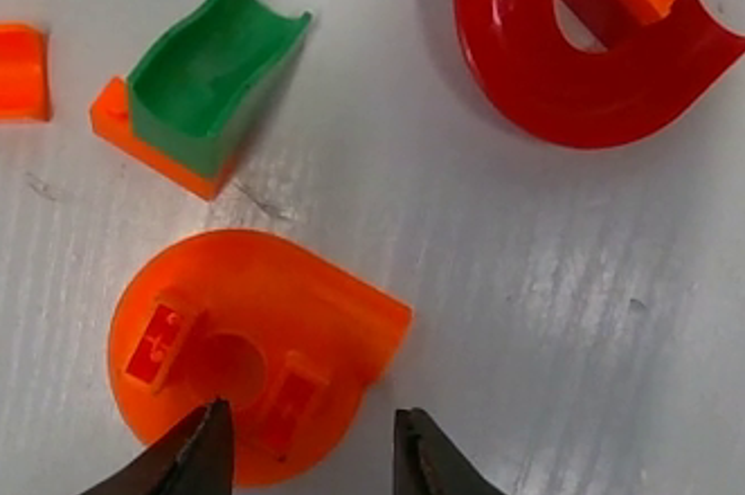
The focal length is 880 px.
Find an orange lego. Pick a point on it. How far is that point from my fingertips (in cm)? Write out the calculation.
Where the fingertips would meet: pixel (310, 428), depth ≈ 14.9 cm
Orange lego: pixel (241, 318), depth ≈ 15.2 cm
Forward = object depth - fingertip depth = 15.2 - 14.9 = 0.3 cm
Right of the fingertips ≈ -1.2 cm
Down from the fingertips ≈ -1.8 cm
Distance = sqrt(forward^2 + right^2 + down^2) = sqrt(0.3^2 + (-1.2)^2 + (-1.8)^2) = 2.2 cm
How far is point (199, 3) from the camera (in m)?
0.154
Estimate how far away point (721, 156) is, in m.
0.157
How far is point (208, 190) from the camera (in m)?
0.155
